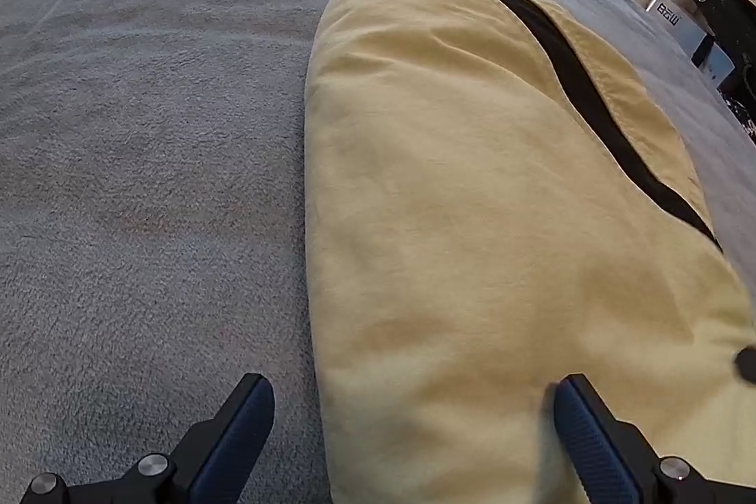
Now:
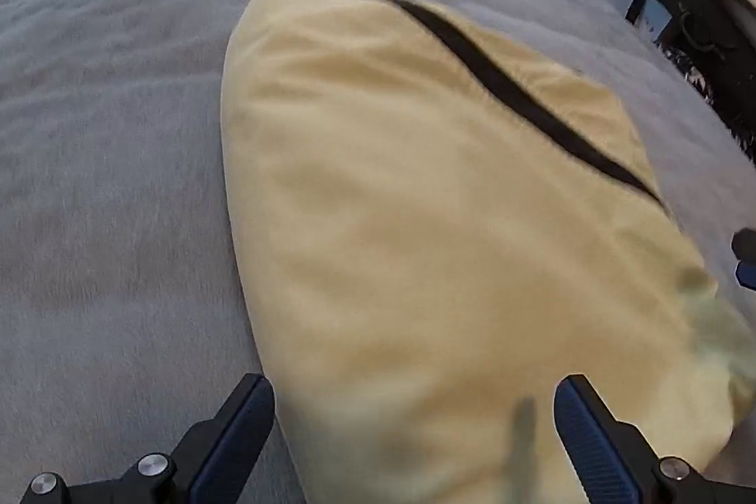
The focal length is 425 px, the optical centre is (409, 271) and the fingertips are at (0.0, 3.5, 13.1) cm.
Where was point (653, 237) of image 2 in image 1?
[702, 272]
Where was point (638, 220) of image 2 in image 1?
[690, 253]
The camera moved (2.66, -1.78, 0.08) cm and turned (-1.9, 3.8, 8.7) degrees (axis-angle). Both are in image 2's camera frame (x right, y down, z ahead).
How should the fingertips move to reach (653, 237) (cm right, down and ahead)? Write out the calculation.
Match in image 1: (702, 272)
Lens distortion: too large to triangulate
Estimated depth ≈ 21.0 cm
Right of the camera ≈ 13.7 cm
Down from the camera ≈ -1.9 cm
Offset = (right, down, depth) - fingertips = (13.7, -1.9, 21.0) - (0.0, 3.5, 13.1) = (13.7, -5.4, 7.9) cm
Between the fingers? no
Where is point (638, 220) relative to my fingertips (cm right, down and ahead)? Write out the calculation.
Match in image 1: (690, 253)
Lens distortion: too large to triangulate
Estimated depth ≈ 21.2 cm
Right of the camera ≈ 12.8 cm
Down from the camera ≈ -2.8 cm
Offset = (right, down, depth) - fingertips = (12.8, -2.8, 21.2) - (0.0, 3.5, 13.1) = (12.8, -6.3, 8.1) cm
Between the fingers? no
